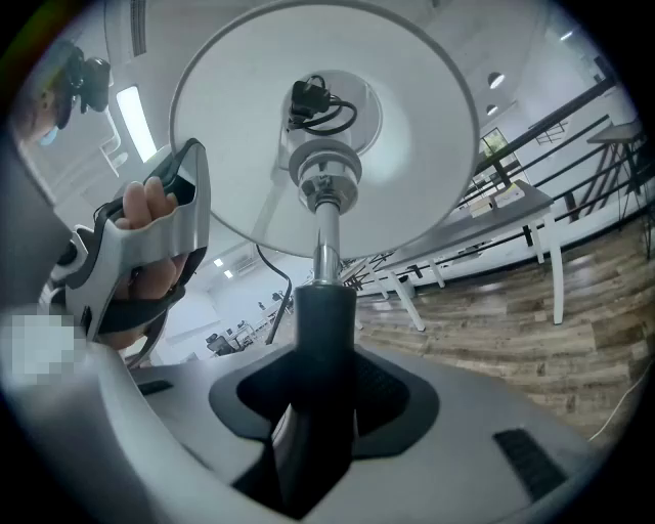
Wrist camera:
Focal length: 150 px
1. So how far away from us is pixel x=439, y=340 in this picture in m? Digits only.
1.07
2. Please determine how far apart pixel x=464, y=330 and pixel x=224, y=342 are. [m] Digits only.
4.80
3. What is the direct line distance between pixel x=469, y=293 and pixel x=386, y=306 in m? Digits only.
1.20
